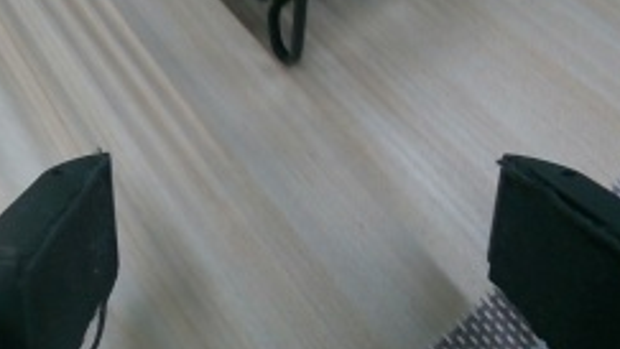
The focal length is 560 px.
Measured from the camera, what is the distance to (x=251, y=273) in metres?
0.12

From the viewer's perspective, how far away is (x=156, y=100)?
13.3cm

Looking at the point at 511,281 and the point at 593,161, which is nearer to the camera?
the point at 511,281

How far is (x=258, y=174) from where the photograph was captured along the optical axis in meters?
0.12

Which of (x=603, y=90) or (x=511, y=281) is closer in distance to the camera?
(x=511, y=281)

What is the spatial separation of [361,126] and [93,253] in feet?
0.24

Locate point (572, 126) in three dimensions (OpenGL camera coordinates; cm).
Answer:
(6.1, 1.2, -13.7)

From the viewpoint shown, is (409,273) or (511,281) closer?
(511,281)

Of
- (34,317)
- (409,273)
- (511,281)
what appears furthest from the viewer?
(409,273)

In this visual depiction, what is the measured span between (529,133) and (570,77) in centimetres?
2.1

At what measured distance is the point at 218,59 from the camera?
5.51 inches

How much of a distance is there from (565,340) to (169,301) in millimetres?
70

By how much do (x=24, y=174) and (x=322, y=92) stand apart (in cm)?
7.3

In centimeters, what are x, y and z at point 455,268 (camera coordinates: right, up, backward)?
(2.9, -1.9, -11.8)

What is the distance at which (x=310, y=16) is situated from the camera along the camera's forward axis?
5.83 inches

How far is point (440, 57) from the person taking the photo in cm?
14.4

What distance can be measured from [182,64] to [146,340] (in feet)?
0.22

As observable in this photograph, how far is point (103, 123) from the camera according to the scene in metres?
0.13

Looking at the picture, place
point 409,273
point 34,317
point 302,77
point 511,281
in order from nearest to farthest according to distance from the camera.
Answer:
point 34,317, point 511,281, point 409,273, point 302,77

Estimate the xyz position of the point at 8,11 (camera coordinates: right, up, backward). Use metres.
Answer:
(-0.083, 0.045, -0.144)

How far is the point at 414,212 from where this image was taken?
12.3 centimetres

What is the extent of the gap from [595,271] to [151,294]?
0.08 metres

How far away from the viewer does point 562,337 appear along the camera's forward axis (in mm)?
80
